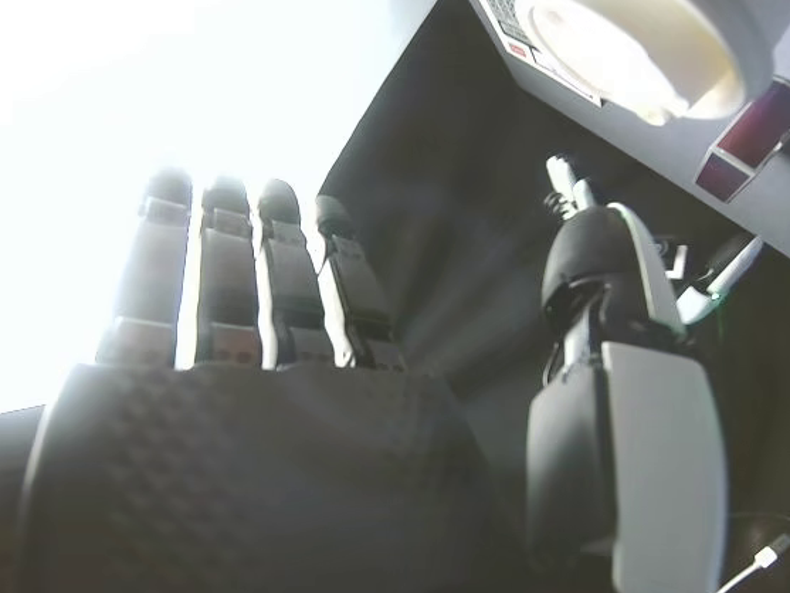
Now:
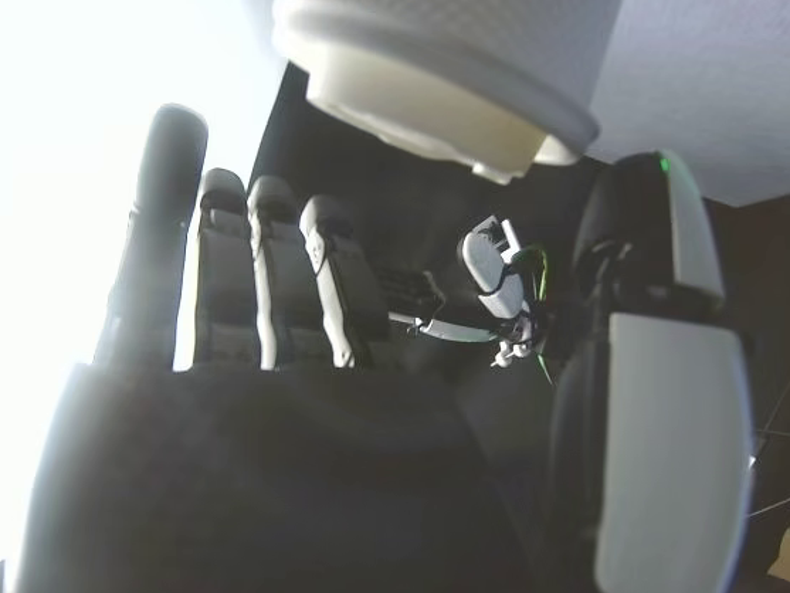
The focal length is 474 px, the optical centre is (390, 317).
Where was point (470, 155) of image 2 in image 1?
[659, 62]
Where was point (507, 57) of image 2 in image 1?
out of view
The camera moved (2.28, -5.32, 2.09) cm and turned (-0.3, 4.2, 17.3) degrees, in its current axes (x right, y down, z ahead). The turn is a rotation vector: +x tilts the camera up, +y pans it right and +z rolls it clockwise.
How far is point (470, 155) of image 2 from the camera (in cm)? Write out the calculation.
Match in image 1: (659, 62)
Lens distortion: small
Corrected for the turn = (659, 62) rotated by (0.3, -4.2, -17.3) degrees = (532, 5)
Shift in y = 5 − 155 = -150 px
Pixels from centre = 5 − 317 = -312 px
Depth = (focal length × move down − pixels from centre × move ahead) ÷ shift = (474 × (-5.32) − (-312) × 2.09) ÷ (-150) = (-2521.68 − (-652.08)) ÷ (-150) = -1869.6 ÷ (-150) = 12.5 cm
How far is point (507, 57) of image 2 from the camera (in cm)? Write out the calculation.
Match in image 1: out of view, so can't triangulate
Depth ≈ 10.1 cm
